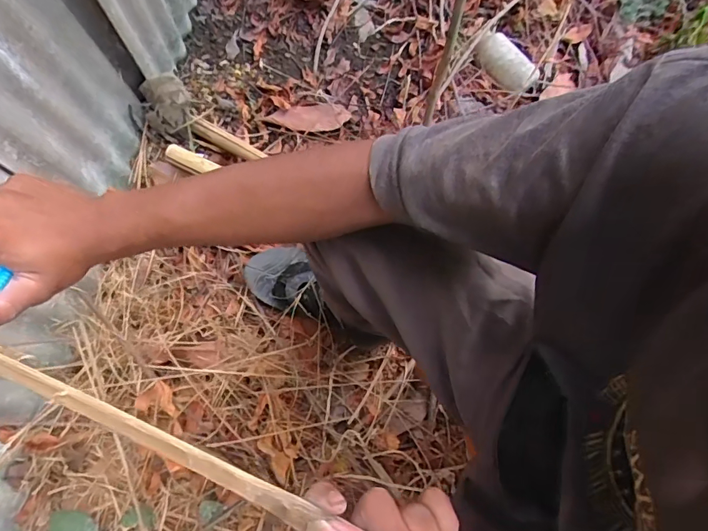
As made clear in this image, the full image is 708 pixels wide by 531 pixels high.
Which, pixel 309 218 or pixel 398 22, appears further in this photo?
pixel 398 22

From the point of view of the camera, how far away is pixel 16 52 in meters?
0.653

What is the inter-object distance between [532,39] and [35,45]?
102.7cm

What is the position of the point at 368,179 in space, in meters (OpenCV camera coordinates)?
(0.012, -0.067, 0.353)

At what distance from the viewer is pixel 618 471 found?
396mm

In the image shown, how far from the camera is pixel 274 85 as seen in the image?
1012mm

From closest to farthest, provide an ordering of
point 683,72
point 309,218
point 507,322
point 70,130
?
point 683,72, point 309,218, point 507,322, point 70,130

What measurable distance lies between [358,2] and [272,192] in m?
0.929

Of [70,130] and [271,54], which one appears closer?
[70,130]

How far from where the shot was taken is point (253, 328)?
839 millimetres

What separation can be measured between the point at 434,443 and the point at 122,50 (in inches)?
35.43

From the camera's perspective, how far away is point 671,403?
0.891 feet

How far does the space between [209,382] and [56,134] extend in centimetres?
47.7

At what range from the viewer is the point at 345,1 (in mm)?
1089

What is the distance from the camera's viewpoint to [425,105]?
970 millimetres

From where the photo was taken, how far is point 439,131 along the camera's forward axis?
0.336m

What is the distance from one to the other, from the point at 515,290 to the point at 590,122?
0.816ft

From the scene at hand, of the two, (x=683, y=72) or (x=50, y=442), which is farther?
(x=50, y=442)

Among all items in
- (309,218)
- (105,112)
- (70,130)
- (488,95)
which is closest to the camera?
(309,218)

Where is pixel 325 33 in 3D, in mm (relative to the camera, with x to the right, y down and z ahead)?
(-67, -543, 1067)

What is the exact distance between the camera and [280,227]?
37.9 cm

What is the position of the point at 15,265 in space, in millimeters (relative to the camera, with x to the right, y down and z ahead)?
(-244, 0, 329)

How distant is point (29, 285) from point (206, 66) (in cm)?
84.1
